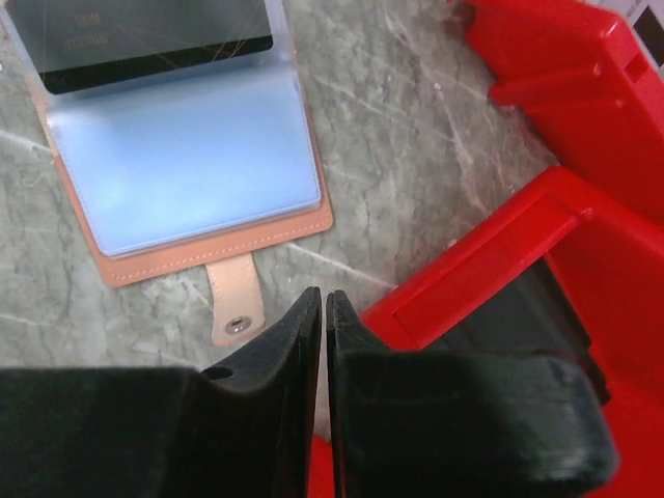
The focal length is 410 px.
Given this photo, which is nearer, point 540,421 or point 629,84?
point 540,421

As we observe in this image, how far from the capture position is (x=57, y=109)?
5.92 inches

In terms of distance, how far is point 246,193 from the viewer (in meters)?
0.17

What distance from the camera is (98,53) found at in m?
0.15

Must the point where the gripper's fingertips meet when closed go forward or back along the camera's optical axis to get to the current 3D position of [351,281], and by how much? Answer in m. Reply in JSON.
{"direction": "forward", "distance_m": 0.060}

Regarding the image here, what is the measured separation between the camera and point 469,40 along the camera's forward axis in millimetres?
190

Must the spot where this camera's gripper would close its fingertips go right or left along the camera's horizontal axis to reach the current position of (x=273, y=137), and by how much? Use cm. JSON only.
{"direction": "left", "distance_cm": 2.5}

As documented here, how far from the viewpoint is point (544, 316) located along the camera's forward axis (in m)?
0.23

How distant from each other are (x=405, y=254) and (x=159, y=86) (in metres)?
0.14

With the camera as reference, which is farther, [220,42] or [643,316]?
[643,316]

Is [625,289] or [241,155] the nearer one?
[241,155]

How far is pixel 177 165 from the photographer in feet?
0.54

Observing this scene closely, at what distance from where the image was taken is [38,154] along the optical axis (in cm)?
16.3

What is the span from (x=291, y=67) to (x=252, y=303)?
0.11 metres

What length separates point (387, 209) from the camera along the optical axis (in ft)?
0.67

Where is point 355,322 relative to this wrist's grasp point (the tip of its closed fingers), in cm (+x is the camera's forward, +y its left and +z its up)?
(-4.2, -0.7, -0.3)

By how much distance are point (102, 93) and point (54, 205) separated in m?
0.05

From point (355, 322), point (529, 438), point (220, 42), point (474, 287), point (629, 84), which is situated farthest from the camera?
point (474, 287)

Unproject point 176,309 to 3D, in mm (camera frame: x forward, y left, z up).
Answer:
(192, 77, -30)

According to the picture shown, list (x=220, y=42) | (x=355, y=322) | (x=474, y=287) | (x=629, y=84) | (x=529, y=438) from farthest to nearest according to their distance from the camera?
(x=474, y=287), (x=220, y=42), (x=629, y=84), (x=355, y=322), (x=529, y=438)

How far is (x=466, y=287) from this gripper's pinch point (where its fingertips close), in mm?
65

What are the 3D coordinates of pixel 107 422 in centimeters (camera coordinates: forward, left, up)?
(3.1, 1.8, -1.4)

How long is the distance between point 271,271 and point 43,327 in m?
0.10

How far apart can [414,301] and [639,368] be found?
15.3 cm

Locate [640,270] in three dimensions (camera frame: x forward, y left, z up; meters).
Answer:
(0.172, -0.129, -0.010)

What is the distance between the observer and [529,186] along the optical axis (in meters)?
0.19

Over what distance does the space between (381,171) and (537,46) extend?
0.08 metres
